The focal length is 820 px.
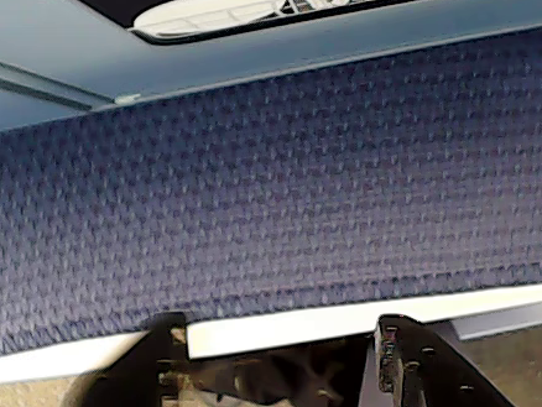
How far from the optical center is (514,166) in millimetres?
335

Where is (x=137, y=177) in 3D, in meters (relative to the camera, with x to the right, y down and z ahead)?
(-0.057, -0.011, 0.350)

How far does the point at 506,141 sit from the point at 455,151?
2.2 cm

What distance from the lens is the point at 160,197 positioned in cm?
35.0

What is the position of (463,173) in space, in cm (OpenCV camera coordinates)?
(8.1, -1.2, 33.7)

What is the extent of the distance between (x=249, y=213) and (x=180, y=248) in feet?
0.11

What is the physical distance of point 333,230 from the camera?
34.5 cm

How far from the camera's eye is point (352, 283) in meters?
0.35

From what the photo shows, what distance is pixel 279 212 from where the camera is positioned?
34.6 centimetres

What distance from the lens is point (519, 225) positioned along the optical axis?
0.34 m

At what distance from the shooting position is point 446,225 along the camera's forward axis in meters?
0.34

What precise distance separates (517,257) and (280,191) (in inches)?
4.13

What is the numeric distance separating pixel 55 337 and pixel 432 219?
174 mm

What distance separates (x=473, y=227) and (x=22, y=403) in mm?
942

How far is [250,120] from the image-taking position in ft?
1.13

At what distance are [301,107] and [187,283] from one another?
91mm

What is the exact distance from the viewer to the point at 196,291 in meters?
0.35

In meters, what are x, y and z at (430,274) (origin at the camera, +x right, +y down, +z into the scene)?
(0.068, 0.030, 0.344)
